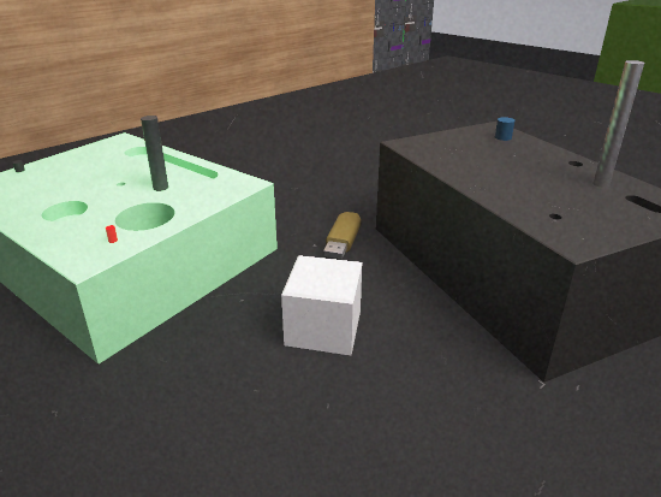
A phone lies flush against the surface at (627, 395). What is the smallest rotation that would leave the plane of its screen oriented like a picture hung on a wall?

Roughly 90 deg

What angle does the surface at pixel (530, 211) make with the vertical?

Roughly 90 deg

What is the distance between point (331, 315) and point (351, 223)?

Roughly 11 centimeters

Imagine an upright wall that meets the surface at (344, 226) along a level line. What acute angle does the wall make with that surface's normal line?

Roughly 1 deg

